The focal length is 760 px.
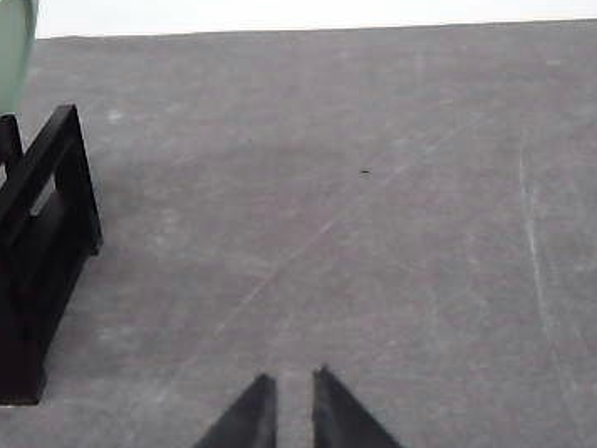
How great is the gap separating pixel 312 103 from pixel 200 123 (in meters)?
0.084

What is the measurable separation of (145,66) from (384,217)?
304mm

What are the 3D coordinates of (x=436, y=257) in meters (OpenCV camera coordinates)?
(0.069, 0.017, 0.378)

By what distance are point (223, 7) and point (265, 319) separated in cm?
43.1

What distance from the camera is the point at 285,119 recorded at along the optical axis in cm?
52.9

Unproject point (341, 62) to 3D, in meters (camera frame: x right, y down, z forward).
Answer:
(0.035, -0.133, 0.624)

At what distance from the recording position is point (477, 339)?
12.79 inches

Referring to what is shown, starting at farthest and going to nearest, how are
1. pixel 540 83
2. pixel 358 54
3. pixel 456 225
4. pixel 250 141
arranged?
pixel 358 54, pixel 540 83, pixel 250 141, pixel 456 225

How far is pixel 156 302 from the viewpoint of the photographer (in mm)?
352

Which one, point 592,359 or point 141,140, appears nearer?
point 592,359

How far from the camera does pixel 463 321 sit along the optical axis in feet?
1.103

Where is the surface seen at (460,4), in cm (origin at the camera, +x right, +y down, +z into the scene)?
(14.8, -20.1, 69.5)

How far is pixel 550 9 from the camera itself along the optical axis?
697 mm

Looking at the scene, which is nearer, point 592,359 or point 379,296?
point 592,359

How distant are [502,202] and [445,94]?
0.515 feet

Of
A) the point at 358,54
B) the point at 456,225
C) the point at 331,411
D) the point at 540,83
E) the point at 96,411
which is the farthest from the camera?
the point at 358,54

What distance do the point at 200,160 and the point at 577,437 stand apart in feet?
0.931

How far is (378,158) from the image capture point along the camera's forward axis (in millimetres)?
474

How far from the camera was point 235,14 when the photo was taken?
0.697 meters

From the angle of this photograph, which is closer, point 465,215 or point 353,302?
point 353,302

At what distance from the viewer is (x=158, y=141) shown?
19.74 inches

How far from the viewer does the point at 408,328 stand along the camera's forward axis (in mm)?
333
